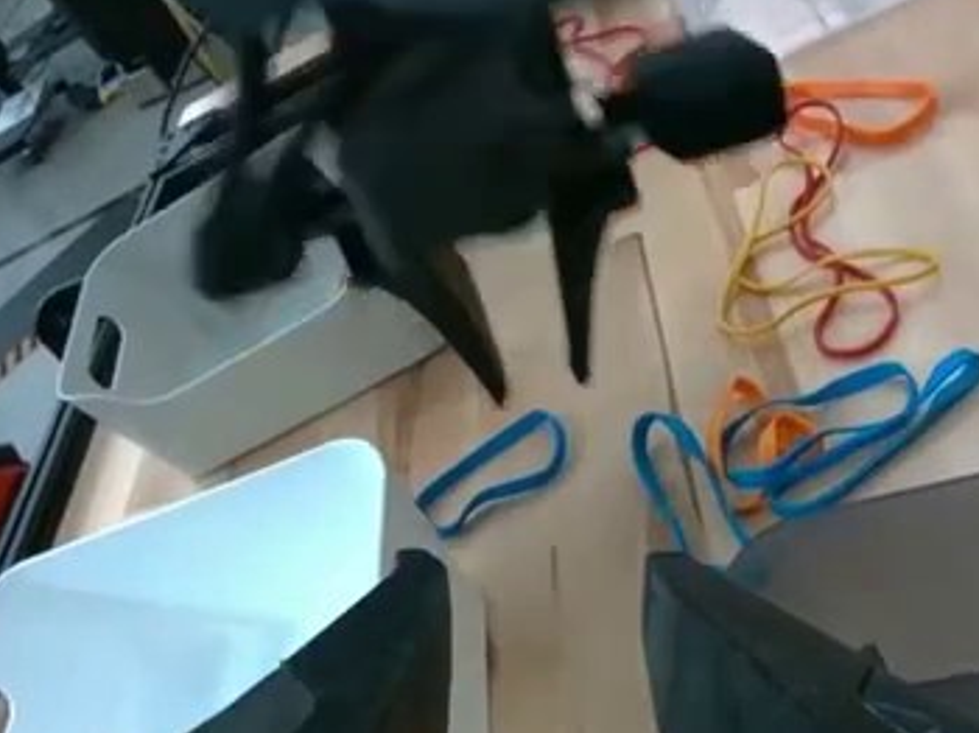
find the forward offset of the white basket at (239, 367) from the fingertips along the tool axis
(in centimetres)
31 cm
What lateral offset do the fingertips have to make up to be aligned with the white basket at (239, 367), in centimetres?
Left 12 cm
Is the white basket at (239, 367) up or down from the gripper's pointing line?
Down
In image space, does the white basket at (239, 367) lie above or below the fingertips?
Above
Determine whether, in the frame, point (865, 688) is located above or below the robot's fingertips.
Below
